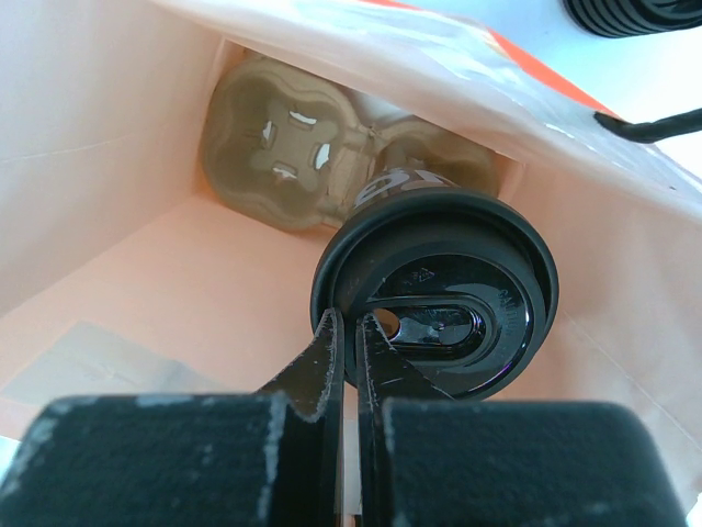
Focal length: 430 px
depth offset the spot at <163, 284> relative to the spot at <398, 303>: 53mm
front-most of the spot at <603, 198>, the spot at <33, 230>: The spot at <33, 230>
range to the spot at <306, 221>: 312mm
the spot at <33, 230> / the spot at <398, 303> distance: 125mm
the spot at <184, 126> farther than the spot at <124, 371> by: 112mm
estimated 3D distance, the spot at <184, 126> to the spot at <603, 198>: 228mm
